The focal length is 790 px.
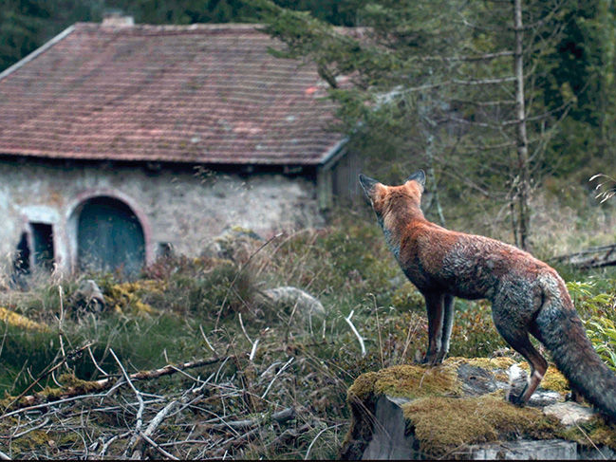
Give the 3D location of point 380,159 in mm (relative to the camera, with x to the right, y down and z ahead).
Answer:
(1233, -1218, 13587)

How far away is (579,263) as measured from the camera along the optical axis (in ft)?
27.2

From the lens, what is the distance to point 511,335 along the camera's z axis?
372 centimetres

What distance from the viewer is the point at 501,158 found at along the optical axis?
10767 millimetres

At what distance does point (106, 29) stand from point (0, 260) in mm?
11163

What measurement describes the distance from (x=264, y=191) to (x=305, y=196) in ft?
2.82

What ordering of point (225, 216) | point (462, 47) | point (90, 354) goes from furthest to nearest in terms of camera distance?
point (225, 216), point (462, 47), point (90, 354)

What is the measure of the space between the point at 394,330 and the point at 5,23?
26.1 metres

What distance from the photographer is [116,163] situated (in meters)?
16.1

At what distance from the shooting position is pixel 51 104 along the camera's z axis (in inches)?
724

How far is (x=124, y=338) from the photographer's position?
6.66m

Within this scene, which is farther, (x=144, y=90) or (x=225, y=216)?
(x=144, y=90)

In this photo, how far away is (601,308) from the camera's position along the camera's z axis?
18.6ft

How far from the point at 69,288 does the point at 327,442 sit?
4305mm

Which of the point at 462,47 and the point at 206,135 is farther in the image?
the point at 206,135

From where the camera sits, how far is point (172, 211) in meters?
16.0

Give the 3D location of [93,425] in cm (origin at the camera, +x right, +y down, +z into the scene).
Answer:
(-133, 121, 489)

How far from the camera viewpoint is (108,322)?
7240mm

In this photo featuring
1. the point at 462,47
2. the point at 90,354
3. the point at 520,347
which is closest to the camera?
the point at 520,347

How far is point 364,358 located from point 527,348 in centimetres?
180

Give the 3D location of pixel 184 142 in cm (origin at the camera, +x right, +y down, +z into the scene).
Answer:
(-247, -177, 1582)

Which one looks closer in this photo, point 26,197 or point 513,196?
point 513,196

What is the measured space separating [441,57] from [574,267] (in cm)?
400
